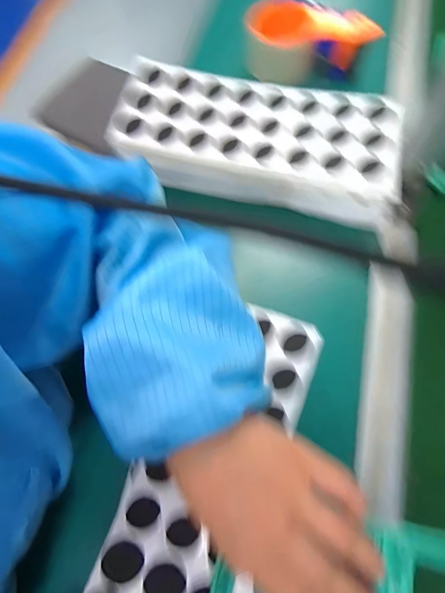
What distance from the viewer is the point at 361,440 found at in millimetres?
298

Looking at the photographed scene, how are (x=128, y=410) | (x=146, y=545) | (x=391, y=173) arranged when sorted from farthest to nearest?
(x=391, y=173)
(x=146, y=545)
(x=128, y=410)

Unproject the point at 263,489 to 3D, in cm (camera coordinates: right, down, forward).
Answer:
(2.2, 10.2, 17.1)

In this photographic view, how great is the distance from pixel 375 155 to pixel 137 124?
0.27 m

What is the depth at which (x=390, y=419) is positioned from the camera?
304 mm

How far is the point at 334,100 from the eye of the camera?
14.65 inches

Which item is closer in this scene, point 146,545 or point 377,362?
point 146,545

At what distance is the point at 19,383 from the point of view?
7.04 inches

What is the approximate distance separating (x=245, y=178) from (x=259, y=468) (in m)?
0.30

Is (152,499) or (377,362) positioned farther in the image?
(377,362)

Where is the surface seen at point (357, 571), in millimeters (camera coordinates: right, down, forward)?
(74, 150, 176)

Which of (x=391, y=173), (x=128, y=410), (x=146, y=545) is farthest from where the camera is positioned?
(x=391, y=173)

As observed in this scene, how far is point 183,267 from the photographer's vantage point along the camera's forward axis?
196 millimetres

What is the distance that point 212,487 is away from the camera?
176 millimetres

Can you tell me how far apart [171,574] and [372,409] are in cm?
22.6

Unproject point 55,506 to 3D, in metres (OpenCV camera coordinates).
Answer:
(-0.155, 0.195, 0.300)

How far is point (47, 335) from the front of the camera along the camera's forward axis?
235mm

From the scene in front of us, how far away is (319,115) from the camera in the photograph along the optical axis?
0.36 m

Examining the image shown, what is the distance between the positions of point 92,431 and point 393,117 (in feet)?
1.53

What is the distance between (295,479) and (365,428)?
161 millimetres

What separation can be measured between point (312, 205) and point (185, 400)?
0.29m

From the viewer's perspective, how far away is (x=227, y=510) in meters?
0.17
